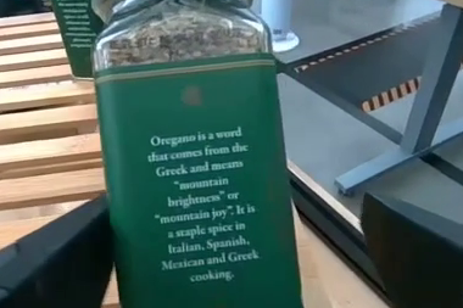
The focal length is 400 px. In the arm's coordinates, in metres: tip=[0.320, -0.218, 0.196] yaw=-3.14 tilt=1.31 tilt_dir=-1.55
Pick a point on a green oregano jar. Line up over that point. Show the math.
Green oregano jar: pixel (188, 150)
Spot straight below the gripper: (242, 217)
Gap right in the picture: about -0.012 m
Gap up in the picture: about -0.008 m, ignoring height (the point only appears above the landing spot because of the viewpoint)
Picture right, in the arm's axes = (cos(yaw), sin(yaw)) = (cos(-3.14), sin(-3.14)) = (-1.000, -0.002)
Picture up, in the arm's axes = (-sin(yaw), cos(yaw)) = (0.002, -1.000)
Move = gap right * picture right + gap up * picture up = -0.012 * (-1.000, -0.002) + (-0.008) * (0.002, -1.000) = (0.012, 0.008) m
New position = tip + move = (0.320, -0.218) + (0.012, 0.008) = (0.332, -0.210) m
Length of the move = sqrt(0.012^2 + 0.008^2) = 0.014 m
Lined up already (within 0.02 m)? 0.014 < 0.02, so yes
